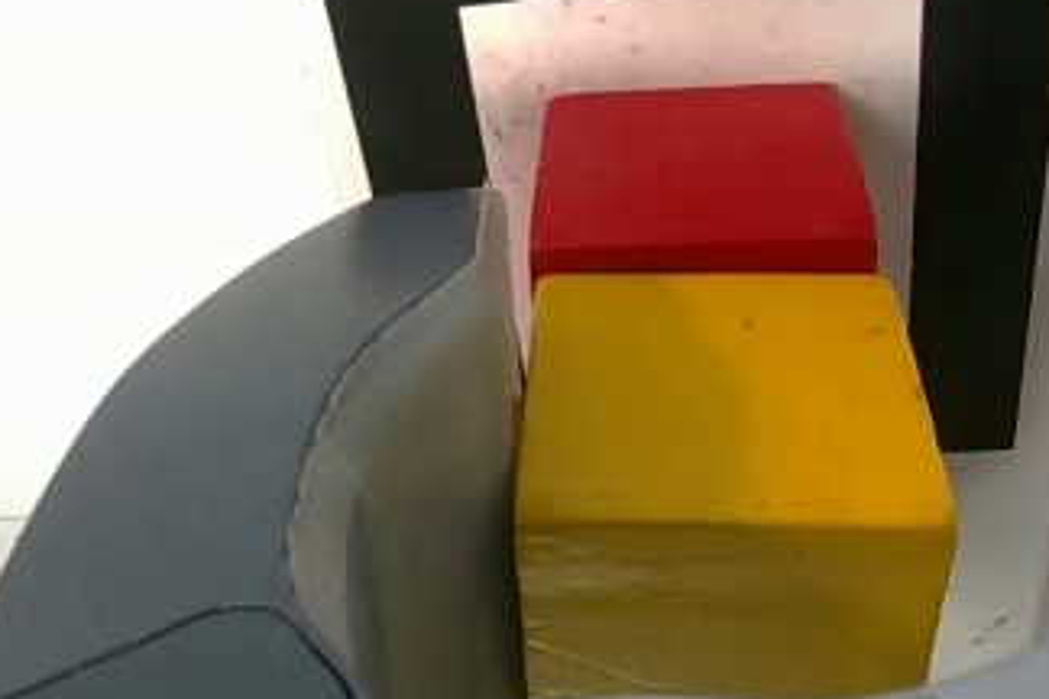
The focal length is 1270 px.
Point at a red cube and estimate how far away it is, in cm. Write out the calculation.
Position in the image: (736, 179)
Opposite edges: (536, 187), (863, 178)
Apparent size = sqrt((863 - 536)^2 + (187 - 178)^2) = 327 px
Actual size ≈ 4.0 cm
Depth = focal length * actual size / apparent size = 1270 * 4.0 / 327 = 15.5 cm
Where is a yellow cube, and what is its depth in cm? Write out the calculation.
Position in the image: (736, 512)
Opposite edges: (519, 488), (947, 488)
Apparent size = 947 - 519 = 428 px
Actual size ≈ 4.0 cm
Depth = focal length * actual size / apparent size = 1270 * 4.0 / 428 = 11.9 cm
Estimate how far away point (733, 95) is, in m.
0.173
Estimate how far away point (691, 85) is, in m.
0.176
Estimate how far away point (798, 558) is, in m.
0.118
